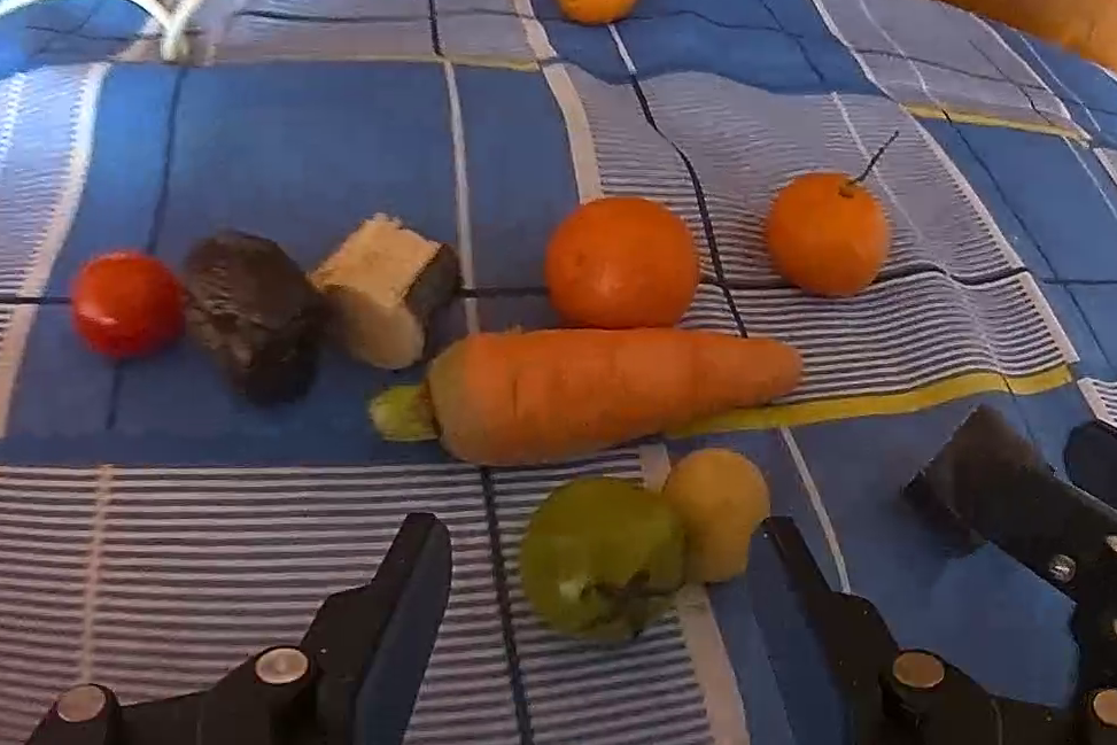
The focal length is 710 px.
The green fruit at (605, 546) is roughly 0.030 m across.
The z-distance from the camera to the green fruit at (605, 546) is 0.122 m.
The tan round fruit at (720, 495) and the red fruit at (128, 297) sit about 0.143 m from each other.
